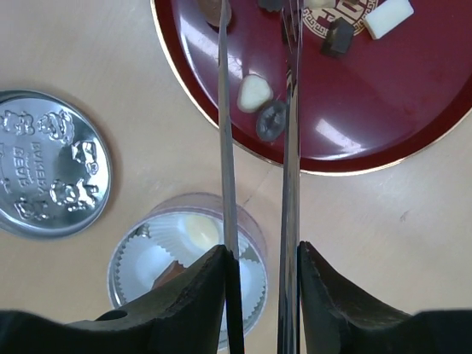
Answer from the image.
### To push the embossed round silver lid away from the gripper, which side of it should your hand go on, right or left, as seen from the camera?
Right.

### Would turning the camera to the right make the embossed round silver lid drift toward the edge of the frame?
Yes.

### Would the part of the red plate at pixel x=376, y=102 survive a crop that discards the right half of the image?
No.

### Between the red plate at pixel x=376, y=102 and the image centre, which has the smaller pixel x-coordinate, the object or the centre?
The centre.

